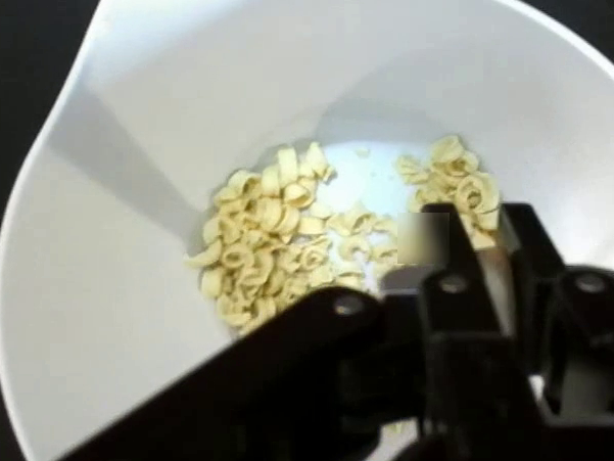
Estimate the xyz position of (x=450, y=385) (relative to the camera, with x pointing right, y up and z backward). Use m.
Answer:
(0.018, -0.020, -0.095)

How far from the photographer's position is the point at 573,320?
0.391ft

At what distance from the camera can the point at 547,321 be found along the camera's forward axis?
135 mm

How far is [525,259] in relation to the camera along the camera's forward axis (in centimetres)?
14.4

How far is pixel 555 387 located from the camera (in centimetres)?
13.3

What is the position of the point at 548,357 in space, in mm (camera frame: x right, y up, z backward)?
(44, -23, -137)

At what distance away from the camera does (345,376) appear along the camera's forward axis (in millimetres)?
120

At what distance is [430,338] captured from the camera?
0.110m

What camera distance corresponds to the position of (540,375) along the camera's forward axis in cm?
14.0

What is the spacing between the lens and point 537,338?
0.461 ft

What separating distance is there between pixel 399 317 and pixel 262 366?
0.030 meters

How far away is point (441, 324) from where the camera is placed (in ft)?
0.379

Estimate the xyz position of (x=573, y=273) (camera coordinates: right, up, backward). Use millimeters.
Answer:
(47, -8, -131)
